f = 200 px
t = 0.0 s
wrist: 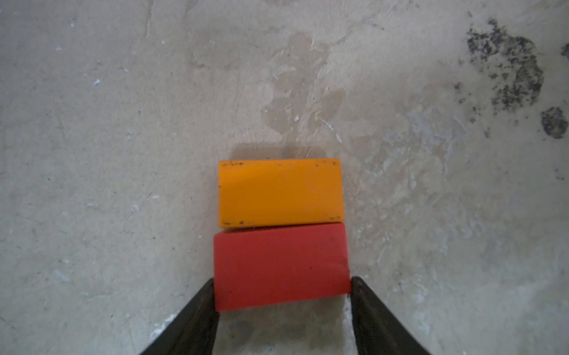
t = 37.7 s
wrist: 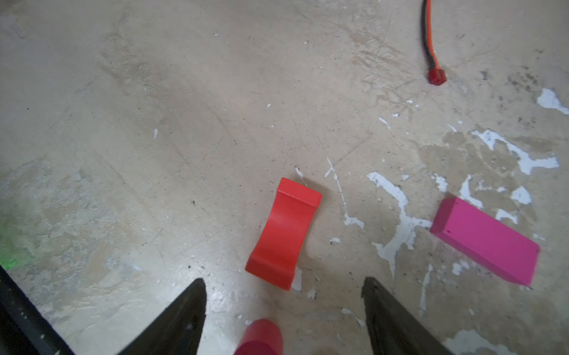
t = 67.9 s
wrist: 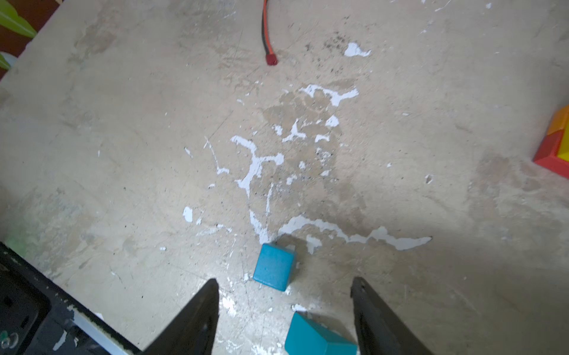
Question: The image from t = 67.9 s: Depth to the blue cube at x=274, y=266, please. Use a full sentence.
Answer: The depth of the blue cube at x=274, y=266 is 7 inches.

